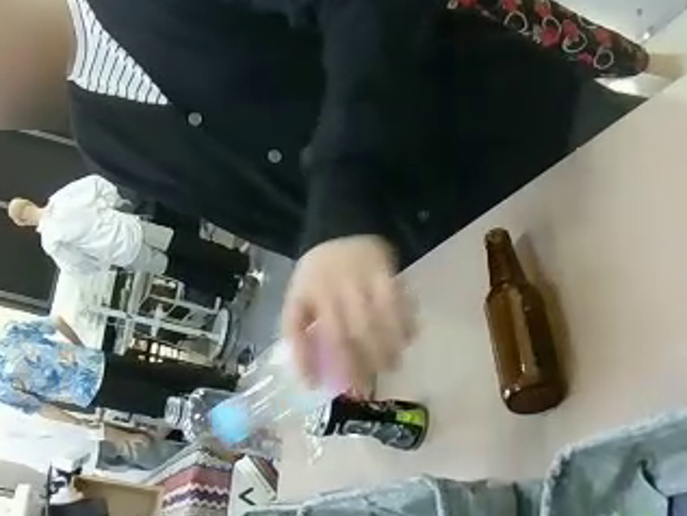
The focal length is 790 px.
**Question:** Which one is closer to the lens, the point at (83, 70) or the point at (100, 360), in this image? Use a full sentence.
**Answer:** Of the point at (100, 360) and the point at (83, 70), the one nearer the lens is the point at (83, 70).

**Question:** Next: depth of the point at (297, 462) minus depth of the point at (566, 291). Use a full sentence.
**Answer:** The camera's distance to the point at (297, 462) is greater than its distance to the point at (566, 291) by 0.509 metres.

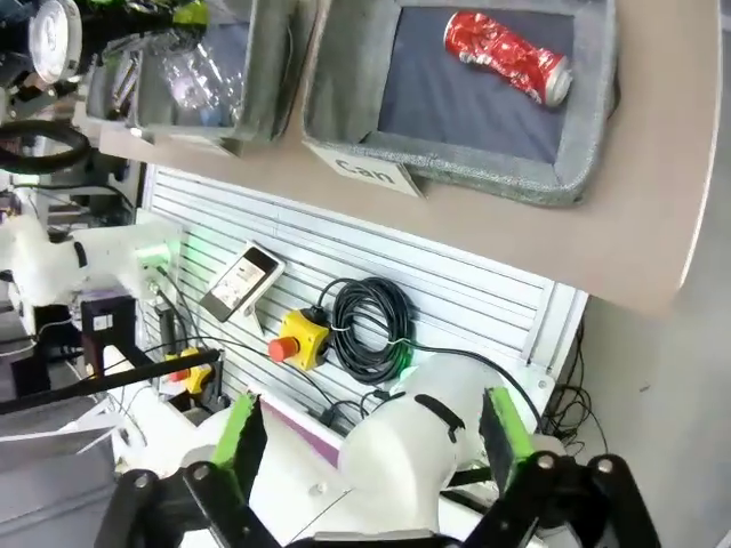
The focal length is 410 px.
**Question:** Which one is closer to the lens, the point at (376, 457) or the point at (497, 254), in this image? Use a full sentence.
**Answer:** Of the point at (497, 254) and the point at (376, 457), the one nearer the lens is the point at (376, 457).

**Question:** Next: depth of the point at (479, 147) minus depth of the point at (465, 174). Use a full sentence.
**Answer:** The camera's distance to the point at (479, 147) is greater than its distance to the point at (465, 174) by 0.061 metres.

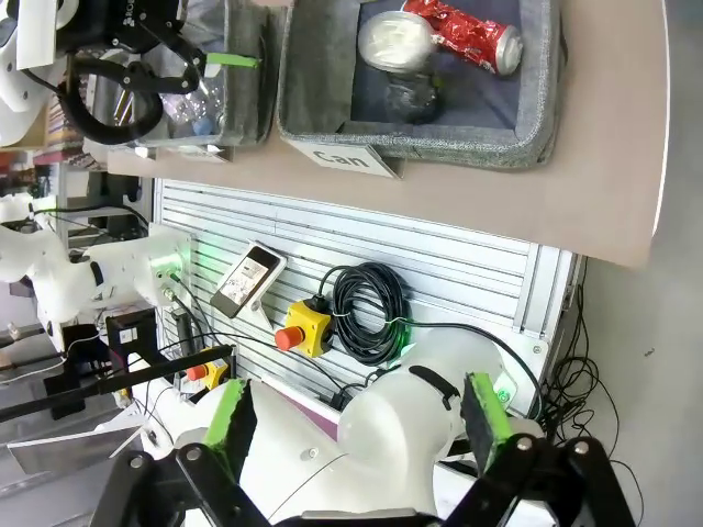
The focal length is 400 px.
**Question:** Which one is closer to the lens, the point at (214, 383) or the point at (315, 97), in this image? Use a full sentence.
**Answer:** Of the point at (315, 97) and the point at (214, 383), the one nearer the lens is the point at (315, 97).

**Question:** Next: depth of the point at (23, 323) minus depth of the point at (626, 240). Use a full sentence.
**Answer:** The camera's distance to the point at (23, 323) is greater than its distance to the point at (626, 240) by 2.329 metres.

